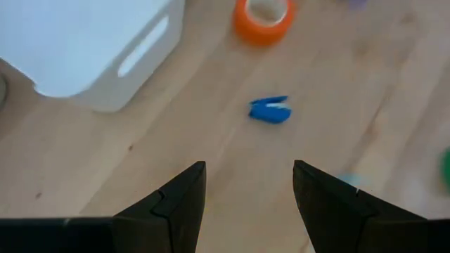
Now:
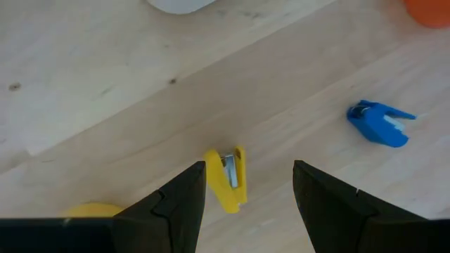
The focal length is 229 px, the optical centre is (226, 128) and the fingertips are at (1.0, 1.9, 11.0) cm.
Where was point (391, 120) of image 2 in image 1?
[274, 104]
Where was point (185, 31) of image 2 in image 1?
[126, 116]
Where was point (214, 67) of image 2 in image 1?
[152, 127]
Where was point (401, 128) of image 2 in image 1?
[283, 106]
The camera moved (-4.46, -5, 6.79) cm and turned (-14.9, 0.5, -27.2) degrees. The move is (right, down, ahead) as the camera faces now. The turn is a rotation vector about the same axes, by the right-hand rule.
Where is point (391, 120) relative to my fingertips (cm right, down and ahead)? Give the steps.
In image 1: (274, 104)
Lens distortion: small
With the camera's turn undone = (274, 104) rotated by (14.9, -0.5, 27.2) degrees = (295, 69)
Disparity in x = 295 - 391 = -96 px
Pixels from centre = 295 - 226 = 69 px
Depth = (focal length * move right - pixels from centre * move ahead) / disparity = (229 * (-4.46) - 69 * 6.79) / (-96) = (-1021.34 - 468.51) / (-96) = -1489.85 / (-96) = 15.5 cm
Right of the camera: about 11.4 cm
Down from the camera: about -0.6 cm
From the fingertips = (right, down, depth) - fingertips = (11.4, -0.6, 15.5) - (1.0, 1.9, 11.0) = (10.4, -2.5, 4.5) cm
Between the fingers? no
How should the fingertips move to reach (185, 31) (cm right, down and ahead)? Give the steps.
In image 1: (126, 116)
Lens distortion: small
With the camera's turn undone = (126, 116) rotated by (14.9, -0.5, 27.2) degrees = (148, 6)
Disparity in x = 148 - 185 = -37 px
Pixels from centre = 148 - 226 = -78 px
Depth = (focal length * move right - pixels from centre * move ahead) / disparity = (229 * (-4.46) - (-78) * 6.79) / (-37) = (-1021.34 - (-529.62)) / (-37) = -491.72 / (-37) = 13.3 cm
Right of the camera = (x - centre x) * depth / focal length = (185 - 226) * 13.3 / 229 = -2.4 cm
Down from the camera = (y - centre y) * depth / focal length = (31 - 128) * 13.3 / 229 = -5.6 cm
From the fingertips = (right, down, depth) - fingertips = (-2.4, -5.6, 13.3) - (1.0, 1.9, 11.0) = (-3.4, -7.5, 2.3) cm
Between the fingers? no
